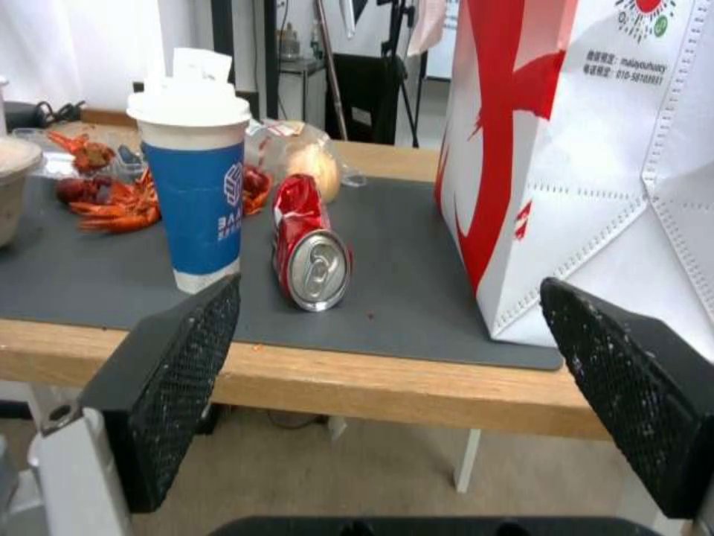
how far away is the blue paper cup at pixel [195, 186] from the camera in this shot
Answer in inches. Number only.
10.9
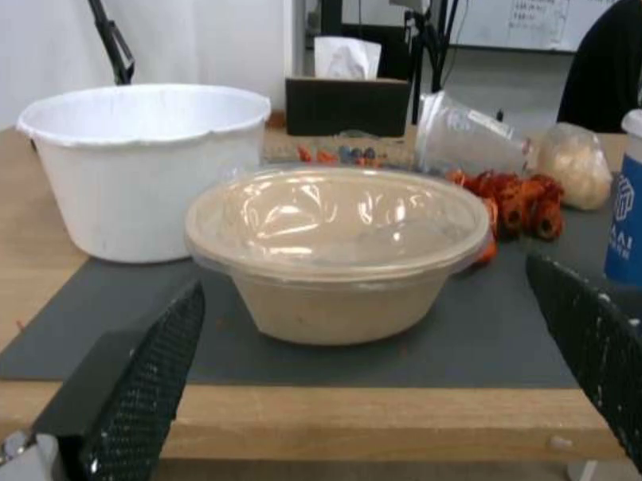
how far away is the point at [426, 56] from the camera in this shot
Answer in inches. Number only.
99.3
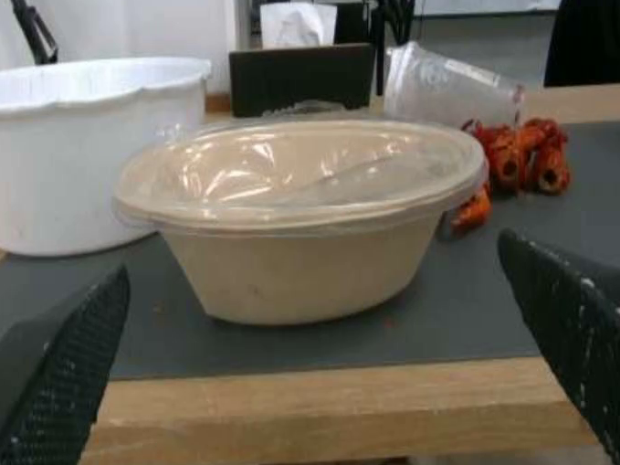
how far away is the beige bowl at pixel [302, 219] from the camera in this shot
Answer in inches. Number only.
7.3
